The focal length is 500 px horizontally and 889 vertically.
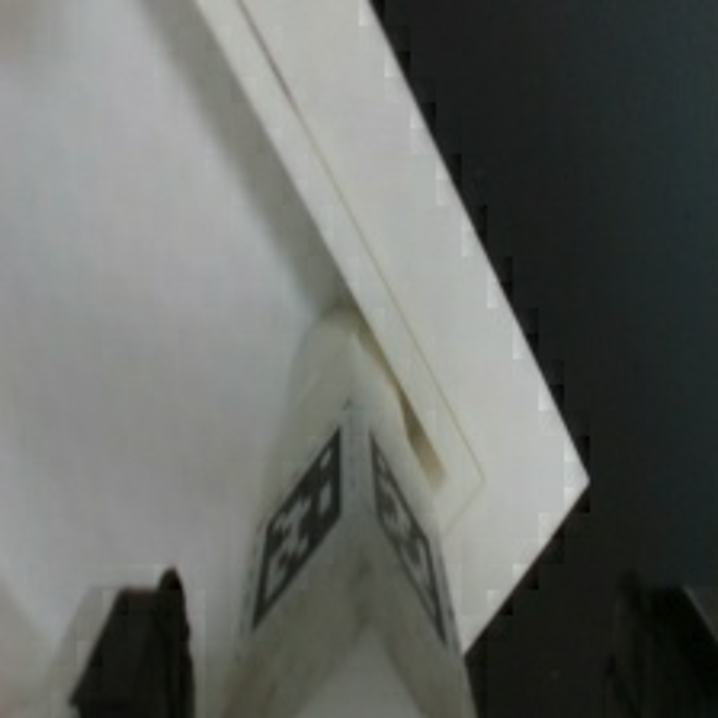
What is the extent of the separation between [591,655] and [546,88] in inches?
4.45

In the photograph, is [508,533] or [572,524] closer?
[508,533]

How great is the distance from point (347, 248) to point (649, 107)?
9.3 centimetres

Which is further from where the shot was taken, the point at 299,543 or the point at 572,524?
the point at 572,524

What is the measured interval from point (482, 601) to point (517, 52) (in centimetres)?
8.6

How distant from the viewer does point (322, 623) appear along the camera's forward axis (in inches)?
2.85

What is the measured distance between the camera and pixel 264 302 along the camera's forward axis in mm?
148

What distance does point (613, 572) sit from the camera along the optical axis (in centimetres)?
17.5

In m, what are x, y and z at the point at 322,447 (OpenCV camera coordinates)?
(-0.008, 0.010, 0.097)

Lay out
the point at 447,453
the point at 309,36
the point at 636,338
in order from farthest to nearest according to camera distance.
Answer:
the point at 636,338 → the point at 447,453 → the point at 309,36

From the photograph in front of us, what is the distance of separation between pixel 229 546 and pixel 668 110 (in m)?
0.151

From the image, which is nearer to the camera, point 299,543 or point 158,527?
point 299,543

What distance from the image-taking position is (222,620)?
0.545 feet

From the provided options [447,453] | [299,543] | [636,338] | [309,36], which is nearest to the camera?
[299,543]

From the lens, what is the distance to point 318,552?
8.3 cm

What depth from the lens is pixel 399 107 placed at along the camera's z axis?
0.114 meters

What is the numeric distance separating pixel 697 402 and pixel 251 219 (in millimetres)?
144

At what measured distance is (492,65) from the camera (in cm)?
14.1

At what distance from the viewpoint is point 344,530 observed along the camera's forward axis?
0.080m

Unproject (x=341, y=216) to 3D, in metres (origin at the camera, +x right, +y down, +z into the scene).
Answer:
(-0.005, -0.018, 0.118)

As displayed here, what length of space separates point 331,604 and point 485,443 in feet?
0.224

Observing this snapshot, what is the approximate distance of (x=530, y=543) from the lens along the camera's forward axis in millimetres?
137

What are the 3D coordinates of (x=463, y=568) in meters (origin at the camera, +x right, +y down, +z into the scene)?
(0.027, 0.033, 0.137)
